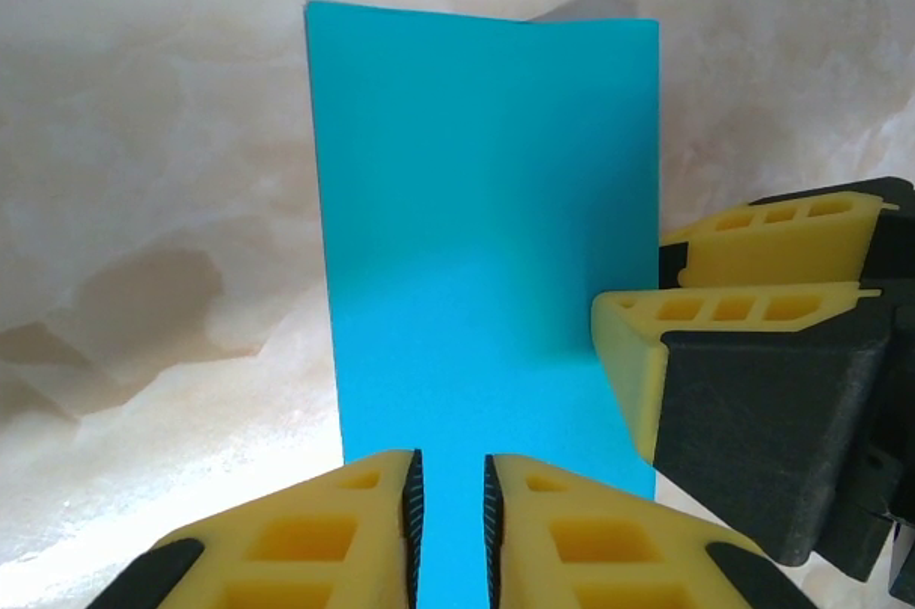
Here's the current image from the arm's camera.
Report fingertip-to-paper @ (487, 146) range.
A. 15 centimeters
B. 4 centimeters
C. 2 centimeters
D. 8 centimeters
D.
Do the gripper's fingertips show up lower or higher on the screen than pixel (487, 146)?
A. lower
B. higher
A.
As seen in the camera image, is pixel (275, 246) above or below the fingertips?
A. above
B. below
A.
